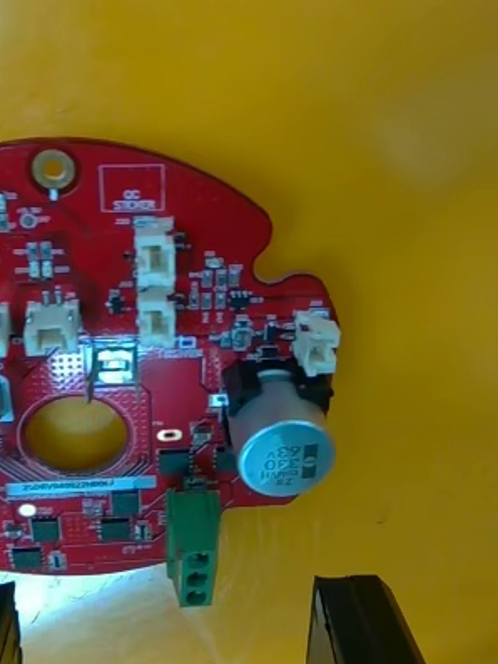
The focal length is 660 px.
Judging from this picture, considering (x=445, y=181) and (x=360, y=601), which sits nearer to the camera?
(x=360, y=601)

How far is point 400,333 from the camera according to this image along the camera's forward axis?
131 millimetres

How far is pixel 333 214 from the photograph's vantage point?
0.119 m

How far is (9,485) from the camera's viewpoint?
0.395ft

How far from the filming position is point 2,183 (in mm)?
91

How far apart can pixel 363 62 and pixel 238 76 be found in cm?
2.1

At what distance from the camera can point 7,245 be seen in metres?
0.096

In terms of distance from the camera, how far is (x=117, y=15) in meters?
0.100

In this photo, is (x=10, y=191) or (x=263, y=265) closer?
(x=10, y=191)

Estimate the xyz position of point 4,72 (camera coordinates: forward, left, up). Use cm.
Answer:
(9.9, 3.9, 4.2)

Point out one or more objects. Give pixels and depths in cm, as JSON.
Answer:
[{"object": "round red circuit board", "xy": [72, 367], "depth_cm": 10.9}]

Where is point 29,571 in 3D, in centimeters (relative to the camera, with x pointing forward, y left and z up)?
(13.4, 4.5, -4.9)

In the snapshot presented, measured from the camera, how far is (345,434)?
0.451 ft

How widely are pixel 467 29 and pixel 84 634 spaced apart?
143mm

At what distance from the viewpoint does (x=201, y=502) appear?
126mm

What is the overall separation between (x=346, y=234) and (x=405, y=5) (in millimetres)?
39

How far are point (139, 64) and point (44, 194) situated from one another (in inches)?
1.11
